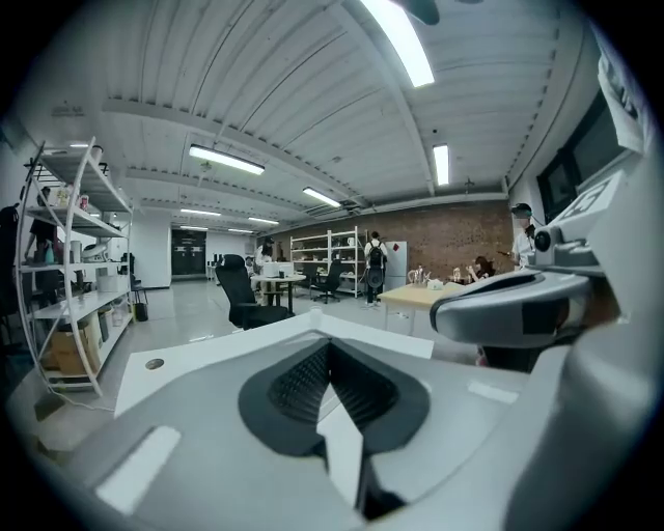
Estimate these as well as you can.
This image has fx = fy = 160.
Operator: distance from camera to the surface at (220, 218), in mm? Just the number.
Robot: 4391
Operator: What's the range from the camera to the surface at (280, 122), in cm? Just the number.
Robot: 149.2
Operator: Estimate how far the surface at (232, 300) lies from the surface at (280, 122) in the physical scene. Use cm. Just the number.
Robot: 213.5
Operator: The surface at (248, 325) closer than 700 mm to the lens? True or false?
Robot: False.
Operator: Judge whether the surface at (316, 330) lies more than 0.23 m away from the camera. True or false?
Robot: True.
